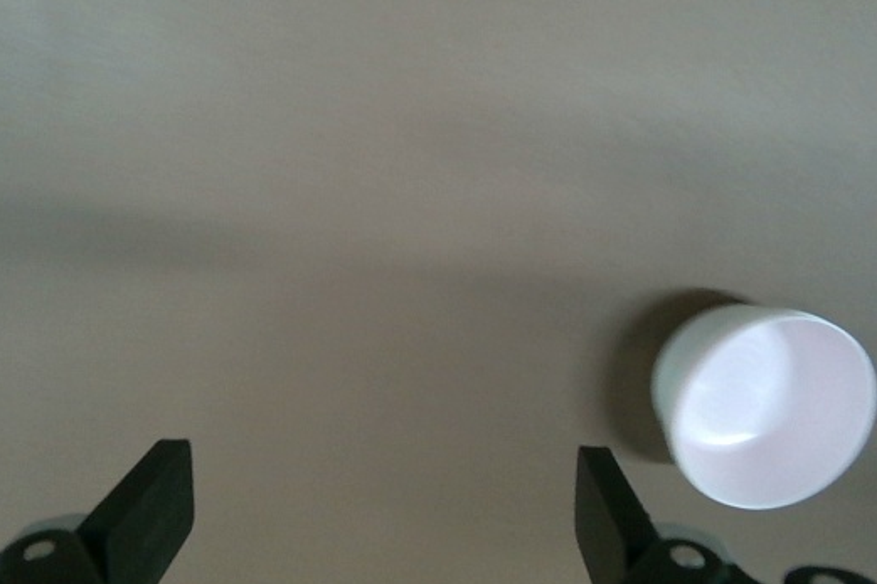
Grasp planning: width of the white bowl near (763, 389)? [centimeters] 12.3
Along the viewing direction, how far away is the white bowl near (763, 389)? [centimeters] 39.4
